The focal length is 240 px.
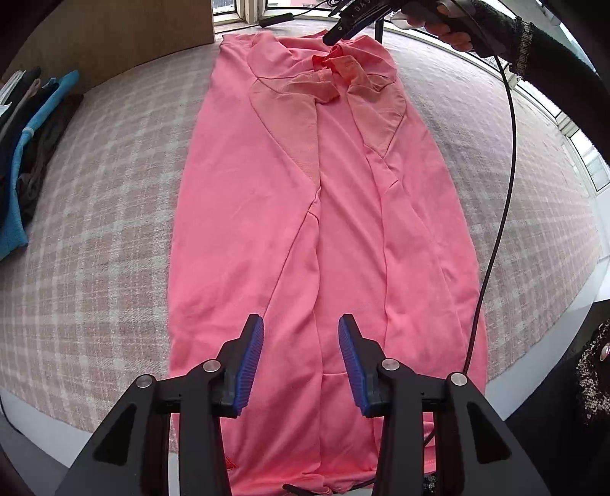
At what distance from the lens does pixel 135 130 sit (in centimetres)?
19.4

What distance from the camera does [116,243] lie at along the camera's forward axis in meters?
0.154

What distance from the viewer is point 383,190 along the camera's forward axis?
0.555 feet

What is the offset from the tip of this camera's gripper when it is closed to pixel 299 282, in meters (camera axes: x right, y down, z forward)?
(-0.001, -0.020, 0.015)

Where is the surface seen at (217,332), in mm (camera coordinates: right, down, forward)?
(-53, 46, 135)

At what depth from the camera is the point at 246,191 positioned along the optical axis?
0.543 ft

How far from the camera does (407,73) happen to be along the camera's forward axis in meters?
0.266

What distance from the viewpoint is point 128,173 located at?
6.90 inches

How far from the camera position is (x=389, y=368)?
7.1 centimetres

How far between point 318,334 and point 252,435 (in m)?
0.081

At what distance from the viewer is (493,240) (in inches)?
7.21

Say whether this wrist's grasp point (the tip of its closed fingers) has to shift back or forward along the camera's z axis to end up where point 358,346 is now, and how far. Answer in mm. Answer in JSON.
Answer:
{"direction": "back", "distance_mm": 42}

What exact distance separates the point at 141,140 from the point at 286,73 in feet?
0.575

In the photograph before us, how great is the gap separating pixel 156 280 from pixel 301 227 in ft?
0.374

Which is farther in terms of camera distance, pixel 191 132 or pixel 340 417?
pixel 191 132

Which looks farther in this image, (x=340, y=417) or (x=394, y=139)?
(x=394, y=139)

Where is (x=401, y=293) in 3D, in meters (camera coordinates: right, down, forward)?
(0.069, 0.024, 0.150)

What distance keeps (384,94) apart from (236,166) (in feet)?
0.606

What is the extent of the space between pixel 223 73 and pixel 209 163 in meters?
0.147

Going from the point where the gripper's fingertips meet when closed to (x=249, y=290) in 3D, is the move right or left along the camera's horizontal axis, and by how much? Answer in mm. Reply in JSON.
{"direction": "left", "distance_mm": 32}

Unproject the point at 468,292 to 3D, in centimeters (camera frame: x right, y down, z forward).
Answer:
(13.6, 2.8, 15.5)

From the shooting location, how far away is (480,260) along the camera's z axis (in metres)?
0.173

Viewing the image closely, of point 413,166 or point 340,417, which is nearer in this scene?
point 340,417

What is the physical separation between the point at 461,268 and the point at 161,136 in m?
0.311

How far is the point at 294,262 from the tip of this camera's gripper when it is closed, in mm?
37
